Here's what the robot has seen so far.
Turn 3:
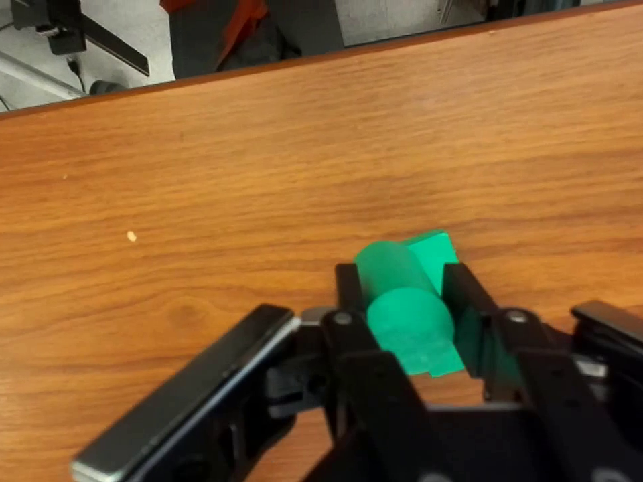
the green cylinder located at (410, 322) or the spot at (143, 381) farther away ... the spot at (143, 381)
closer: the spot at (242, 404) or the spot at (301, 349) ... the spot at (242, 404)
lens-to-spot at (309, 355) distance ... 11.9 centimeters
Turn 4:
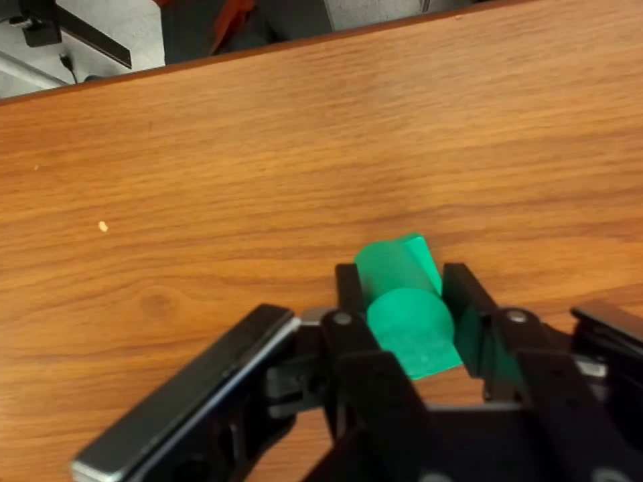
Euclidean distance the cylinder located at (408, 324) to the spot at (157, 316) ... 16.3 centimeters
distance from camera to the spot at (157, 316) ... 26.4 centimeters
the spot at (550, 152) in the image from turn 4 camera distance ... 23.0 centimeters
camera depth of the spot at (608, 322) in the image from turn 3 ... 12.1 centimeters
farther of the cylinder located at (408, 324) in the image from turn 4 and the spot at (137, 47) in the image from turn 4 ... the spot at (137, 47) in the image from turn 4
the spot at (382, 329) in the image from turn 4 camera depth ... 14.9 centimeters
